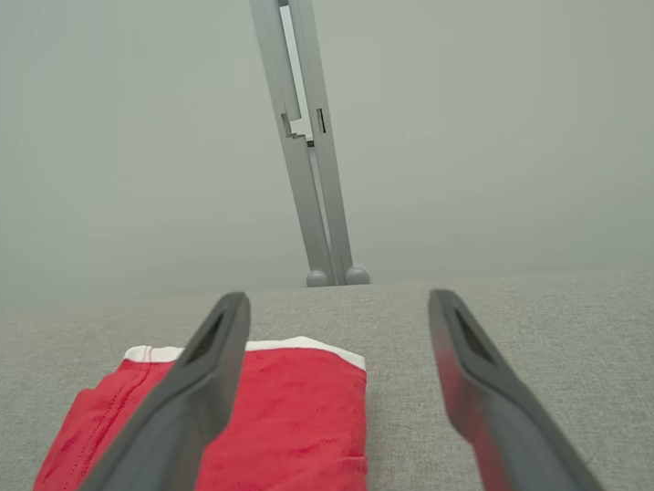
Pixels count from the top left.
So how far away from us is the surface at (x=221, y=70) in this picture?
The surface at (x=221, y=70) sits about 66.7 centimeters away.
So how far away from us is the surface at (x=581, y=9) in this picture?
The surface at (x=581, y=9) sits about 55.3 centimeters away.
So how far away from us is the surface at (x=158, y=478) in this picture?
The surface at (x=158, y=478) sits about 6.3 centimeters away.
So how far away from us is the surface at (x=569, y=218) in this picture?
The surface at (x=569, y=218) sits about 65.6 centimeters away.
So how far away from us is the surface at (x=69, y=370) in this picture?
The surface at (x=69, y=370) sits about 38.2 centimeters away.
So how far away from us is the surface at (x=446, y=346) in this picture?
The surface at (x=446, y=346) sits about 9.3 centimeters away.
